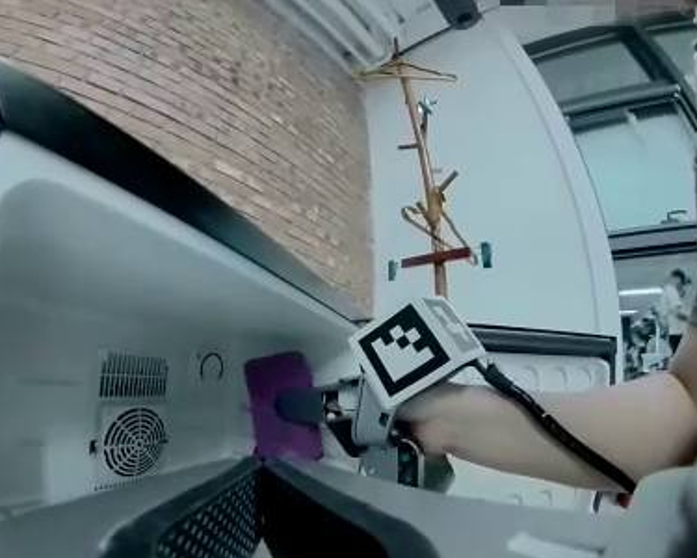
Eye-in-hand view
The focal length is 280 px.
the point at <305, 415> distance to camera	0.237 metres
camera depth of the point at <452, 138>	1.577 metres
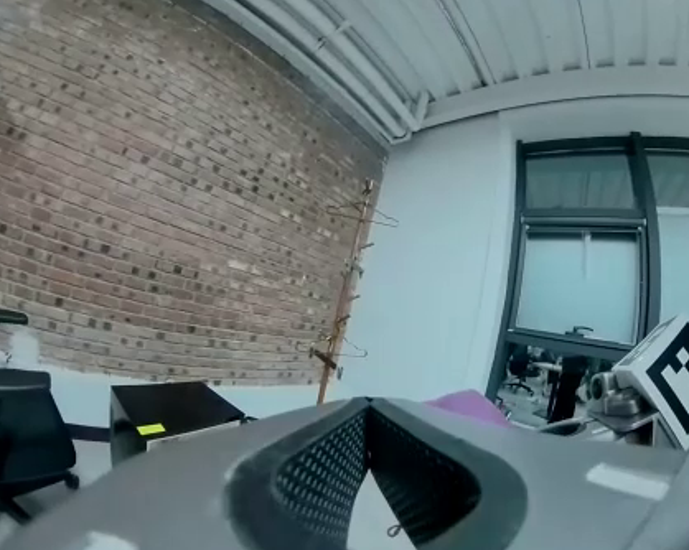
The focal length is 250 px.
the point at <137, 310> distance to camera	1.027 metres
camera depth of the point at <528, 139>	1.492 metres
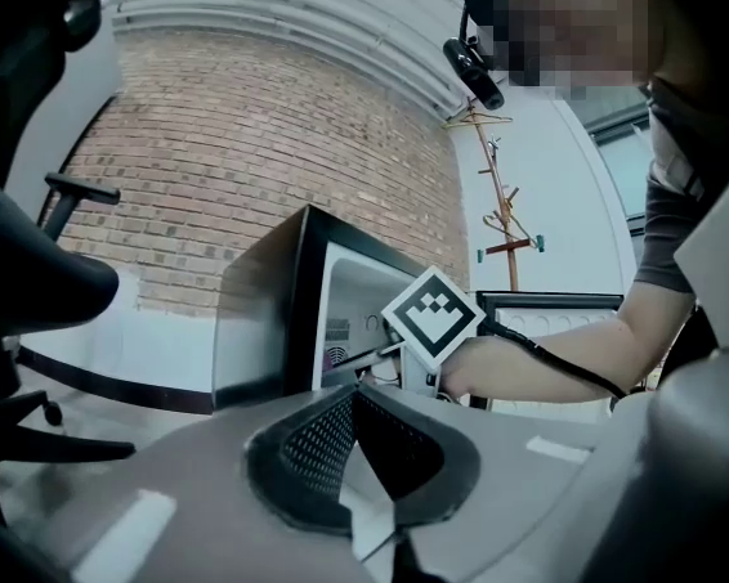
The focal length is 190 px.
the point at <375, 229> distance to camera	0.997 metres
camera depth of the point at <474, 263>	1.434 metres
